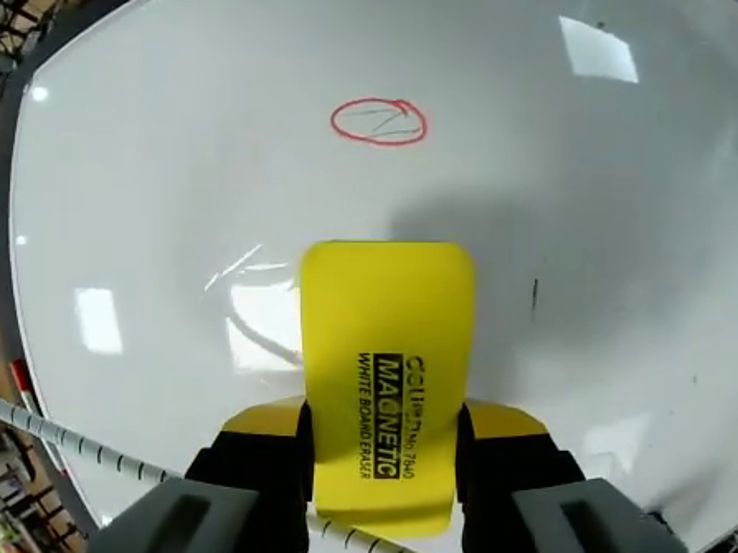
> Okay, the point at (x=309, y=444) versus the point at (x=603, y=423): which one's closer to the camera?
The point at (x=309, y=444)
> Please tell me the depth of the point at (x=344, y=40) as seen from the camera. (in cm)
14.8 centimetres
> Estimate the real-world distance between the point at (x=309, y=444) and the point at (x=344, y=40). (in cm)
17.7 centimetres
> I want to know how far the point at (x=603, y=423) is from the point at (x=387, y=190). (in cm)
17.5 centimetres
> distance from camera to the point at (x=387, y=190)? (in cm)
15.4 centimetres
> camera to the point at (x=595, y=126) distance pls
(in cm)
13.5 centimetres
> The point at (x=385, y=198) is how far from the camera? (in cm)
15.5 centimetres
